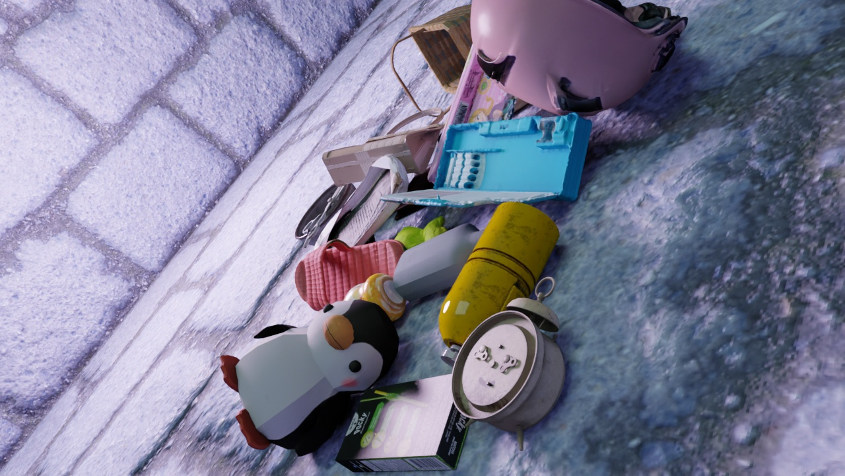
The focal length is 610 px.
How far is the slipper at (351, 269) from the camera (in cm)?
85.4
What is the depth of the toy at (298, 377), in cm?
69.3
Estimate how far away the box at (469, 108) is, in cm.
85.0
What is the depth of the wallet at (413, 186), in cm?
98.1
